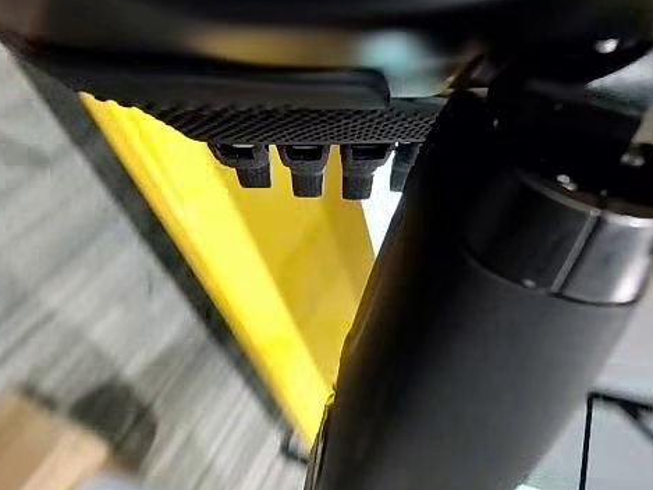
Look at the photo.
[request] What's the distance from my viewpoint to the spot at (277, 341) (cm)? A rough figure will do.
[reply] 83
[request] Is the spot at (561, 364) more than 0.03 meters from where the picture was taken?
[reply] yes
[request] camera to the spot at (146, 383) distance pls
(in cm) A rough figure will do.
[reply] 85
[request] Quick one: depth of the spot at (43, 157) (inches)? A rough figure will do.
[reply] 25
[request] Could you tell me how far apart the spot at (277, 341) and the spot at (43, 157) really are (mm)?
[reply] 492
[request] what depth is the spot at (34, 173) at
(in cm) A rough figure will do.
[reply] 62
